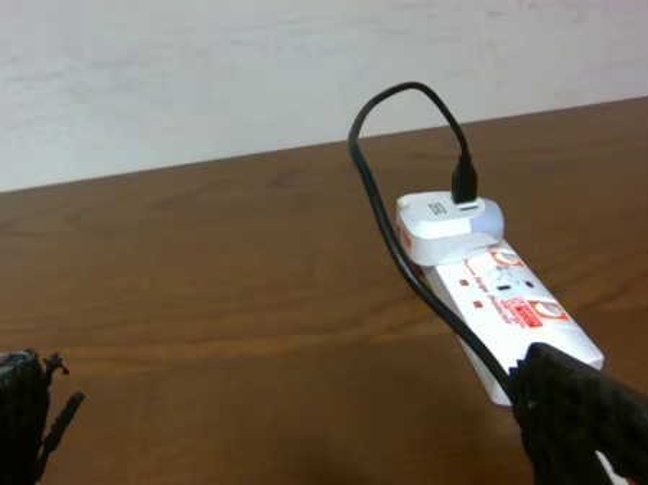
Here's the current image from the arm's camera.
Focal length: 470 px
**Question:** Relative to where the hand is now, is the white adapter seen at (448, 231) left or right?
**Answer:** Right.

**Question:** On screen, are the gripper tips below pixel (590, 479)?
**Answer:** No.

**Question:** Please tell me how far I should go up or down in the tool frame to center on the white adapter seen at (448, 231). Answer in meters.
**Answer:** 0.069m down.

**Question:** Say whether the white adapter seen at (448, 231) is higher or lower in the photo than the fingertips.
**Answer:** Higher.

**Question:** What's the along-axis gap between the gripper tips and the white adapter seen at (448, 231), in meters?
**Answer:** 0.223m.

